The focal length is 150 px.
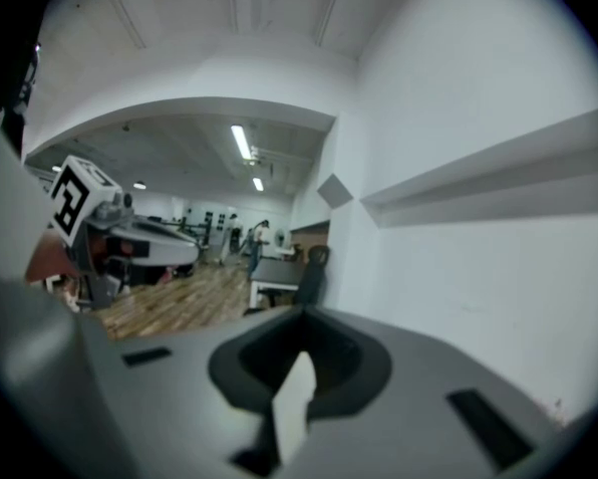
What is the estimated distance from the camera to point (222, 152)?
3.758 metres

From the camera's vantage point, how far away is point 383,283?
75.5 centimetres

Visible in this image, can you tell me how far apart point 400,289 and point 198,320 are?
6.718 ft

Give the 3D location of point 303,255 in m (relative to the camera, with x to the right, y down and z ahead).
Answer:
(0.099, 0.352, 3.285)

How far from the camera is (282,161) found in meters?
3.257

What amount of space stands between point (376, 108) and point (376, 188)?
0.559 metres

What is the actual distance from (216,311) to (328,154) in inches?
88.95

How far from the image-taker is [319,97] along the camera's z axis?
0.874 meters

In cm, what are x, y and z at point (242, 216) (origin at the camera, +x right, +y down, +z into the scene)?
(-222.2, -89.1, 568.4)

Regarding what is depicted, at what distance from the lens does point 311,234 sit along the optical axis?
10.025 feet

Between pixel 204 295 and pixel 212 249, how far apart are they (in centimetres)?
378.7

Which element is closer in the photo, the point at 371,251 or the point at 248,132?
the point at 371,251

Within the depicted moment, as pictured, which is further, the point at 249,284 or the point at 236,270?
the point at 236,270

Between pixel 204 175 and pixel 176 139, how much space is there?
7.693ft

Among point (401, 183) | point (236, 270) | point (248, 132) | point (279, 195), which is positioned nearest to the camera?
point (401, 183)

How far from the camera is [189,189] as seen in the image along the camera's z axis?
5.166 m

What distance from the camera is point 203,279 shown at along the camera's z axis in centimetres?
288.6

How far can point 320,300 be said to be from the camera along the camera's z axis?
1176mm

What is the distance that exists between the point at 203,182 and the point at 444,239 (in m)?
6.931

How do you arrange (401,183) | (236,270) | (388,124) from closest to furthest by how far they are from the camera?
1. (401,183)
2. (388,124)
3. (236,270)

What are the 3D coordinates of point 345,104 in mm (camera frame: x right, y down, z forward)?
(355, -1043, 894)

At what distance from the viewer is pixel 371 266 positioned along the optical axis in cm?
86.9

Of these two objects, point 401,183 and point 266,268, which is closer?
point 401,183
